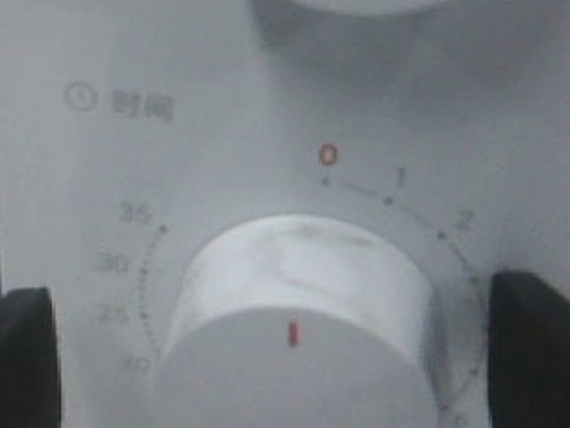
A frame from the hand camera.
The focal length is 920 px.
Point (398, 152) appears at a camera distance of 11.6cm.
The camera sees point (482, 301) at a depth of 12.7cm.
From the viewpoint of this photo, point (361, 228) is 12.3cm away.
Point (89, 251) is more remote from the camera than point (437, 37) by 2.7cm.
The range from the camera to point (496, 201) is 11.8cm.
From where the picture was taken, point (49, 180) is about 12.6cm away.
